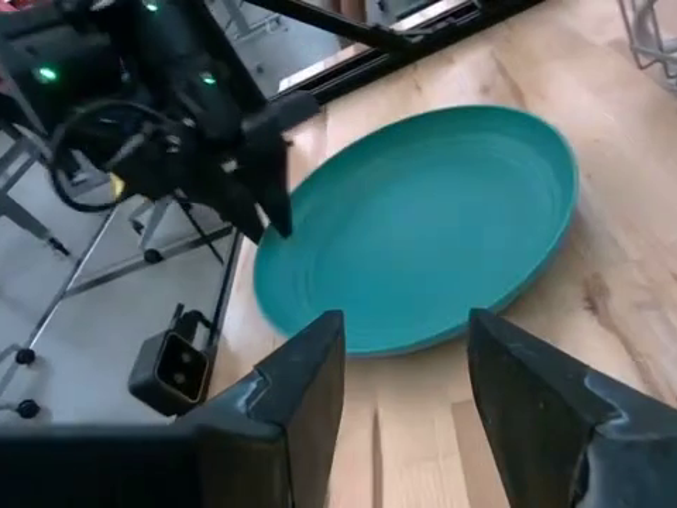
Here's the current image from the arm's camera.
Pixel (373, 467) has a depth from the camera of 0.272 meters.
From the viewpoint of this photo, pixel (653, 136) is 0.322 meters away.
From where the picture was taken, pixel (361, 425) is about 0.293 meters away.
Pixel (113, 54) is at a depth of 0.325 meters.
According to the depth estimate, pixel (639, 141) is 0.325 meters from the camera.
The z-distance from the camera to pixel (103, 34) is 0.324 meters.
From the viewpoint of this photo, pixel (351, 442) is 0.289 meters away.
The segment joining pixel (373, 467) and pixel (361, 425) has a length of 0.028 meters.
